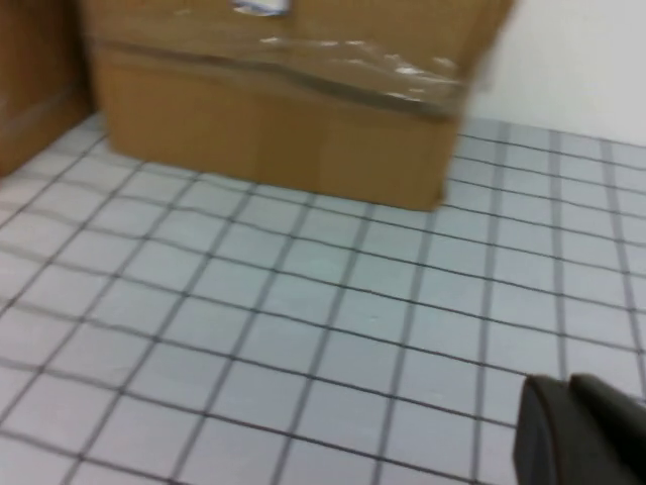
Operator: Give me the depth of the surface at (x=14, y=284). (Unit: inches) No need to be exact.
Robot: 15 inches
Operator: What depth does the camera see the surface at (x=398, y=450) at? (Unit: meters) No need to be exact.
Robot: 0.32 meters
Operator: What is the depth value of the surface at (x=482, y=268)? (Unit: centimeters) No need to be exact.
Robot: 44 centimeters
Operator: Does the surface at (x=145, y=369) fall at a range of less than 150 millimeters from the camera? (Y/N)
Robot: N
